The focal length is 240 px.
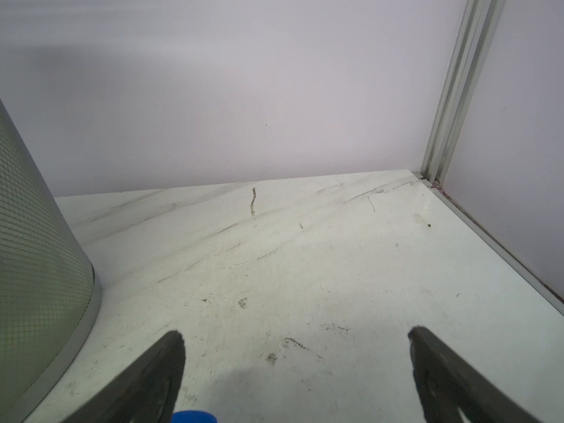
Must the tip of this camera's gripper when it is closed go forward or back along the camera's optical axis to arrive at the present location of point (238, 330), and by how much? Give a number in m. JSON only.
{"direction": "forward", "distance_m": 0.113}

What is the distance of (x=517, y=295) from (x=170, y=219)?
0.401 metres

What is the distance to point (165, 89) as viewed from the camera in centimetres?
34.5

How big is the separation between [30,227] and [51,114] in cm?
28.3

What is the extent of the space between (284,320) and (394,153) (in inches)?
13.69

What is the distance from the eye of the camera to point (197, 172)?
16.35 inches

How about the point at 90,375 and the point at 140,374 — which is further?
the point at 90,375

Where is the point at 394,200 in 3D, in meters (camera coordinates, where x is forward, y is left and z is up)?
(0.345, -0.167, 0.016)

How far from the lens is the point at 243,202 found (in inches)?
14.21

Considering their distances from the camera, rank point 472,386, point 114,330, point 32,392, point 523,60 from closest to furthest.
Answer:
point 472,386, point 32,392, point 114,330, point 523,60

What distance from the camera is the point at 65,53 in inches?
12.41

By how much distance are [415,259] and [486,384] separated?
217mm

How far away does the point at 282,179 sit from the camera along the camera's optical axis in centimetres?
41.0

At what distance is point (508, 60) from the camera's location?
0.938 feet

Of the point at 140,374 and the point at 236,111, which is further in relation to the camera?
the point at 236,111

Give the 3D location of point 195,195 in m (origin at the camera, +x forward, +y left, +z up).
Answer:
(0.383, 0.135, 0.025)

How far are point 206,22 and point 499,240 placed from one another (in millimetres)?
490

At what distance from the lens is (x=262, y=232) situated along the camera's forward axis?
305 mm

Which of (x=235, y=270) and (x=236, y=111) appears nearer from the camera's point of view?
(x=235, y=270)

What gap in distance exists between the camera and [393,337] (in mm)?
195

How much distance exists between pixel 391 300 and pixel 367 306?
0.079 ft

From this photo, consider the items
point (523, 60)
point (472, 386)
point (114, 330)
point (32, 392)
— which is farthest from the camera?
point (523, 60)

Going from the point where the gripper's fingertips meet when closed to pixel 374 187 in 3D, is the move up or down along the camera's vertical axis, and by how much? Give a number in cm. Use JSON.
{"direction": "up", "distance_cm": 8.5}

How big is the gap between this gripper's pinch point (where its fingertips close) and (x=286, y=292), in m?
0.141

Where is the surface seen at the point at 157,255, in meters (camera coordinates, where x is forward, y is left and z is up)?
(0.285, 0.144, -0.047)

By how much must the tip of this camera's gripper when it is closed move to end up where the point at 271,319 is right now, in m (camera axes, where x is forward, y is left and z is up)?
(0.118, 0.013, -0.042)

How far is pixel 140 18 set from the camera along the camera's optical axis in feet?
0.986
